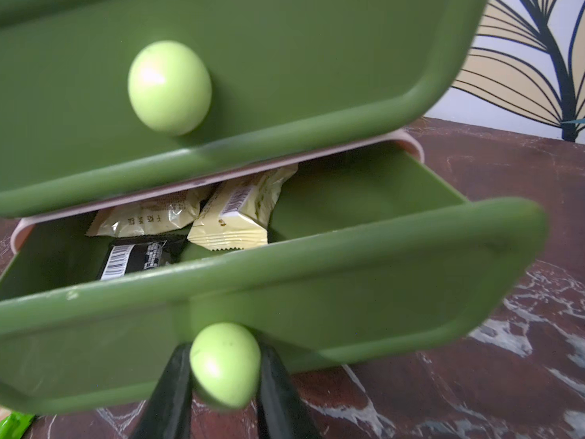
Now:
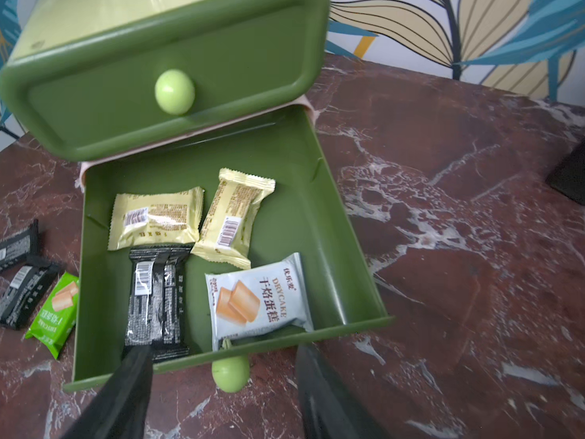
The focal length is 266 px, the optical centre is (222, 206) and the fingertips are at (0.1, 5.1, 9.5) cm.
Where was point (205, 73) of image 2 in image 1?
[234, 58]
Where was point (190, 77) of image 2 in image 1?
[203, 63]
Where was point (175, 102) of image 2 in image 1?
[169, 106]
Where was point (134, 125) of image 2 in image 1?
[97, 155]
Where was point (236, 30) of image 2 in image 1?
out of view
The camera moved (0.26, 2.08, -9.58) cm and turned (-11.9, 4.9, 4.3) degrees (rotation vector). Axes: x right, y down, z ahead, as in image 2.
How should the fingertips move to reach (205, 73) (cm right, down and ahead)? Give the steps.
Match in image 1: (234, 58)
Lens distortion: small
Corrected for the turn = (234, 58) rotated by (11.9, -4.9, -4.3) degrees = (196, -25)
Parallax in y = -25 − 73 = -98 px
Pixels from centre = -25 − 206 = -231 px
Depth = (focal length × move down − pixels from centre × move ahead) ÷ parallax = (266 × 2.08 − (-231) × (-9.58)) ÷ (-98) = (553.28 − 2212.98) ÷ (-98) = -1659.7 ÷ (-98) = 16.9 cm
Right of the camera ≈ -1.1 cm
Down from the camera ≈ -7.9 cm
From the fingertips = (right, down, depth) − fingertips = (-1.1, -7.9, 16.9) − (0.1, 5.1, 9.5) = (-1.2, -13.0, 7.4) cm
Between the fingers? no
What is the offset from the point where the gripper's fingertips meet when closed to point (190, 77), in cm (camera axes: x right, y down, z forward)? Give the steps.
Match in image 1: (203, 63)
Lens distortion: small
Corrected for the turn = (203, 63) rotated by (11.9, -4.9, -4.3) degrees = (160, -18)
Parallax in y = -18 − 77 = -95 px
Pixels from centre = -18 − 206 = -224 px
Depth = (focal length × move down − pixels from centre × move ahead) ÷ parallax = (266 × 2.08 − (-224) × (-9.58)) ÷ (-95) = (553.28 − 2145.92) ÷ (-95) = -1592.64 ÷ (-95) = 16.8 cm
Right of the camera ≈ -2.0 cm
Down from the camera ≈ -7.6 cm
From the fingertips = (right, down, depth) − fingertips = (-2.0, -7.6, 16.8) − (0.1, 5.1, 9.5) = (-2.1, -12.7, 7.3) cm
Between the fingers? no
